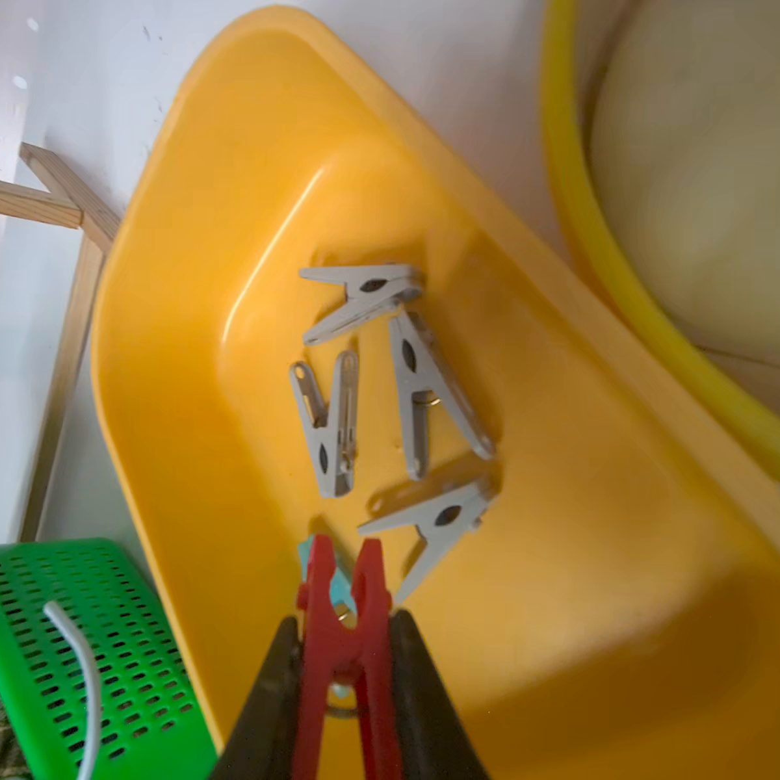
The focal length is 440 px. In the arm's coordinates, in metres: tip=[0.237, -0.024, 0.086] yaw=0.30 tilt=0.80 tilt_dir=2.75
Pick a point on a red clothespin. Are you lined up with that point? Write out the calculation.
Red clothespin: at (324, 573)
Going straight down, the gripper lands at: (474, 545)
Offset right in the image: about -0.005 m
Offset up in the image: about 0.012 m, after correcting for the viewing angle (in raw pixels, the point is below the landing spot)
Image right, in the arm's axes = (cos(yaw), sin(yaw)) = (cos(0.30), sin(0.30)) = (0.955, 0.296)
Image up, in the arm's axes = (-sin(yaw), cos(yaw)) = (-0.296, 0.955)
Move = offset right * image right + offset up * image up = -0.005 * (0.955, 0.296) + 0.012 * (-0.296, 0.955) = (-0.008, 0.010) m
New position = tip + move = (0.237, -0.024) + (-0.008, 0.010) = (0.229, -0.014) m
Length of the move = sqrt((-0.008)^2 + 0.010^2) = 0.013 m
Lined up (within 0.02 m)? 0.013 < 0.02, so yes
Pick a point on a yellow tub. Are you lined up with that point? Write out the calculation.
Yellow tub: at (591, 540)
Going straight down, the gripper lands at: (474, 545)
Offset right in the image: about 0.035 m
Offset up in the image: about 0.009 m
Image right, in the arm's axes = (cos(yaw), sin(yaw)) = (cos(0.30), sin(0.30)) = (0.955, 0.296)
Image up, in the arm's axes = (-sin(yaw), cos(yaw)) = (-0.296, 0.955)
Move = offset right * image right + offset up * image up = 0.035 * (0.955, 0.296) + 0.009 * (-0.296, 0.955) = (0.031, 0.019) m
New position = tip + move = (0.237, -0.024) + (0.031, 0.019) = (0.268, -0.005) m
Length of the move = sqrt(0.031^2 + 0.019^2) = 0.036 m
Lined up (within 0.02 m)? 0.036 >= 0.02, so no
